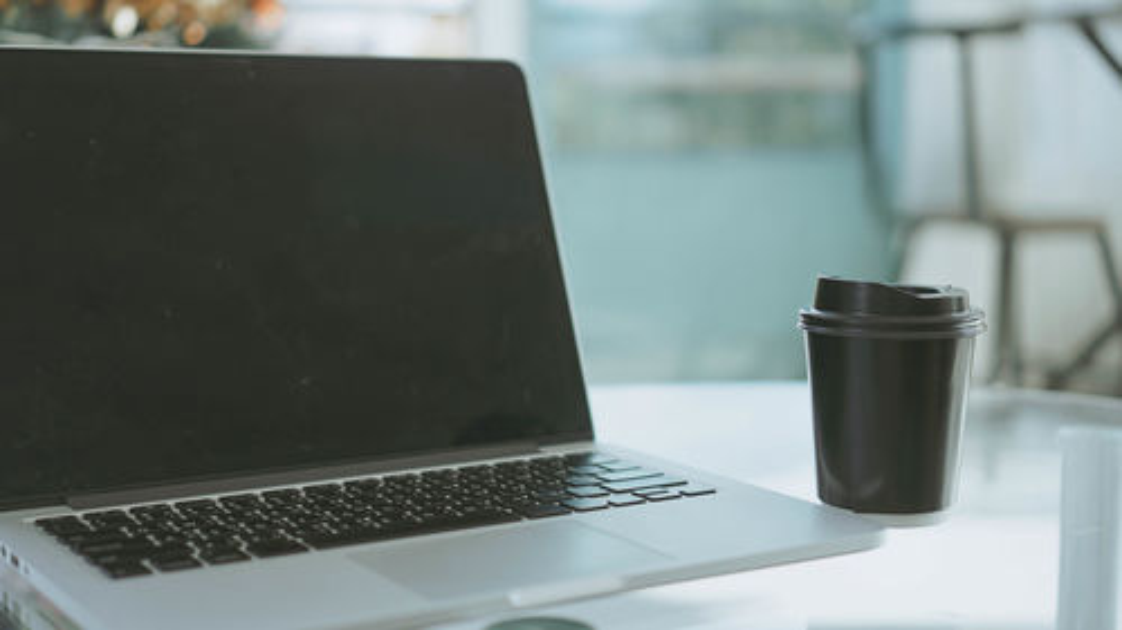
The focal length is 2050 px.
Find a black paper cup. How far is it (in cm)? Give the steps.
Pixel: (889, 395)
Edge pixels: (887, 285), (891, 523)
Size in pixels = sqrt((891 - 887)**2 + (523 - 285)**2) = 238 px
Physical size ~ 10.1 cm
Distance = focal length * physical size / size in pixels = 2050 * 10.1 / 238 = 87.0 cm
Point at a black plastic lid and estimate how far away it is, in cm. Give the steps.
Pixel: (891, 310)
Edge pixels: (802, 310), (983, 315)
Size in pixels = sqrt((983 - 802)**2 + (315 - 310)**2) = 181 px
Physical size ~ 7.7 cm
Distance = focal length * physical size / size in pixels = 2050 * 7.7 / 181 = 87.2 cm
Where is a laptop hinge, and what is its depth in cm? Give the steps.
Pixel: (295, 478)
Edge pixels: (66, 501), (537, 447)
Size in pixels = sqrt((537 - 66)**2 + (501 - 447)**2) = 474 px
Physical size ~ 20.3 cm
Distance = focal length * physical size / size in pixels = 2050 * 20.3 / 474 = 87.8 cm
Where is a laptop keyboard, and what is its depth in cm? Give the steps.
Pixel: (360, 514)
Edge pixels: (43, 527), (710, 487)
Size in pixels = sqrt((710 - 43)**2 + (527 - 487)**2) = 668 px
Physical size ~ 27.7 cm
Distance = focal length * physical size / size in pixels = 2050 * 27.7 / 668 = 85.0 cm
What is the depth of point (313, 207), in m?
0.983
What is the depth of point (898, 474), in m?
0.870
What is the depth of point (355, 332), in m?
0.979
